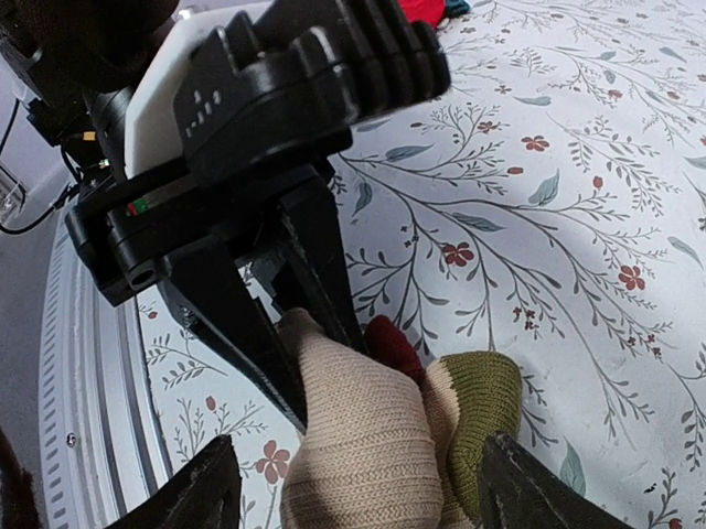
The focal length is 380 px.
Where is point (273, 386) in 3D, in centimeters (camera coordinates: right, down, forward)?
(-2.5, 3.9, 11.1)

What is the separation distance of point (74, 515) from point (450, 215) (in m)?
0.294

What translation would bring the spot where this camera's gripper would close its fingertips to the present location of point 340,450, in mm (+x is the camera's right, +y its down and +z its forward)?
(-5, -1, 1)

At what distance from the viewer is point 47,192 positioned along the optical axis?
1.584 feet

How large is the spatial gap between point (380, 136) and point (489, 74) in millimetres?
109

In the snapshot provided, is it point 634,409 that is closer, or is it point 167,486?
point 167,486

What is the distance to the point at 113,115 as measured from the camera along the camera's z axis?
0.114 meters

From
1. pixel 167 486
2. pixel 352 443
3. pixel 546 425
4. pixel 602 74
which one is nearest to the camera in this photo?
pixel 167 486

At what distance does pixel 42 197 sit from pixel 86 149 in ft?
0.696

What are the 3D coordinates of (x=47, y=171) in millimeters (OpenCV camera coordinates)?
(-599, -176, 552)

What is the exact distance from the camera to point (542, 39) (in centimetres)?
27.7

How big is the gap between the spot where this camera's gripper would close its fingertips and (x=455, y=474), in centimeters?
3.8

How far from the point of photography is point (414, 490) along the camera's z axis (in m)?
0.087

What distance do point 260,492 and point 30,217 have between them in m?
0.607

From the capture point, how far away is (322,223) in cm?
12.4

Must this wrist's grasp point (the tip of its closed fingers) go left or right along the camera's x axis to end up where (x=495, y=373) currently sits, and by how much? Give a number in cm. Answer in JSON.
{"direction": "right", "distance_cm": 4.7}

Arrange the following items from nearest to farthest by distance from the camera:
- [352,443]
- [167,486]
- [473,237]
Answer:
[167,486] → [352,443] → [473,237]

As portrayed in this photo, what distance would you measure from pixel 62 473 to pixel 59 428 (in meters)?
0.035

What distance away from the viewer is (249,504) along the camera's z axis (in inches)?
5.48

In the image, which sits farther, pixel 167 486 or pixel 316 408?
pixel 316 408

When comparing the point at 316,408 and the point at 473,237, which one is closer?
the point at 316,408

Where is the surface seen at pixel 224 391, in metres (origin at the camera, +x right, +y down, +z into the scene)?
(-0.066, 0.067, 0.177)

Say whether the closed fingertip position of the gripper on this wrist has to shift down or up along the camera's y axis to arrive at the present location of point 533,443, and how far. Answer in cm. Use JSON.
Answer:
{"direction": "down", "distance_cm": 1.7}

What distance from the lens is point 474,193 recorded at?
0.199 metres

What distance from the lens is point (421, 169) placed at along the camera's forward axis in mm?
222

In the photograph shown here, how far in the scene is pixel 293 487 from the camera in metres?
0.094

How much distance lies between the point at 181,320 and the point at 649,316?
0.201m
